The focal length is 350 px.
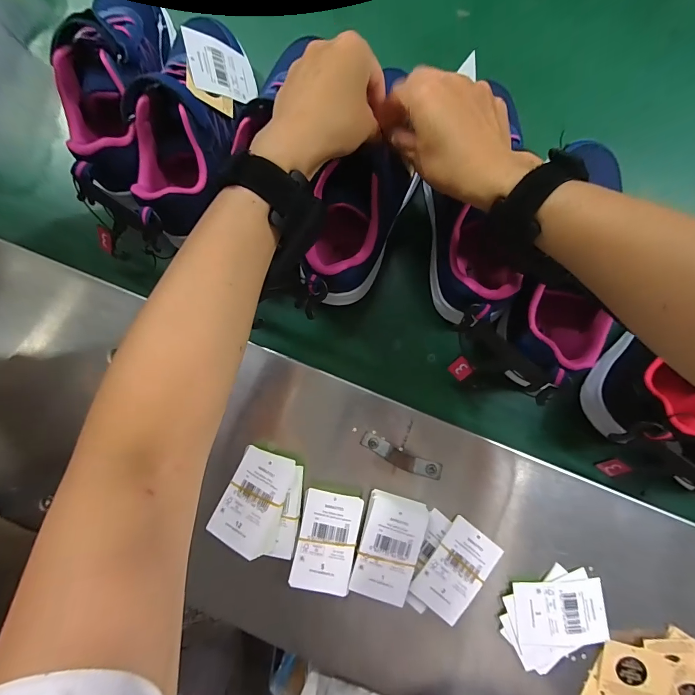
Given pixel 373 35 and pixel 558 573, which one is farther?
pixel 373 35

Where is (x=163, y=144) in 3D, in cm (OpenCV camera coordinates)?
(-17.9, -19.7, 33.8)

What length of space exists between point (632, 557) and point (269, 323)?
1.341 feet

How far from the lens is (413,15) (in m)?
0.43

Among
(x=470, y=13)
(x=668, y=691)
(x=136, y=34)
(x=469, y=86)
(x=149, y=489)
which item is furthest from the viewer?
(x=470, y=13)

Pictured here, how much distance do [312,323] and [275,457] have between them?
13.9 centimetres

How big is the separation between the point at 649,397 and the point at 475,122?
0.26m

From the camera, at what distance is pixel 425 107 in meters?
0.24

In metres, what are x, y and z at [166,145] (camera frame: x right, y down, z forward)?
(-0.177, -0.197, 0.340)

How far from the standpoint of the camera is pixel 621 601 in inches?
13.06

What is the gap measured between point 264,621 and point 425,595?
151 mm

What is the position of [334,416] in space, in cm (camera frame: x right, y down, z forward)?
(-1.8, 9.7, 48.9)

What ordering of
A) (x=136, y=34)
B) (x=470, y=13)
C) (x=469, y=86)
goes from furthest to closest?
(x=470, y=13)
(x=136, y=34)
(x=469, y=86)

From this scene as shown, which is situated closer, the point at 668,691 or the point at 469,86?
the point at 469,86

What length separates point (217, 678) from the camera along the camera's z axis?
780 mm

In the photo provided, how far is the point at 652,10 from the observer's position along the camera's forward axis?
0.40 meters

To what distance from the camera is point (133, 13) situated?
13.71 inches

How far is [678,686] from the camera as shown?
11.35 inches

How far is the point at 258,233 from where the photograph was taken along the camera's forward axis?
0.20 meters

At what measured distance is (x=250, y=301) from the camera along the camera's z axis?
0.696 feet

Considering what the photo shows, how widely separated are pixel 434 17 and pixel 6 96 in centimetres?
48.5

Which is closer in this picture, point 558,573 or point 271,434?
point 558,573

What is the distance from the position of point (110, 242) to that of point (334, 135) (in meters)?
0.26
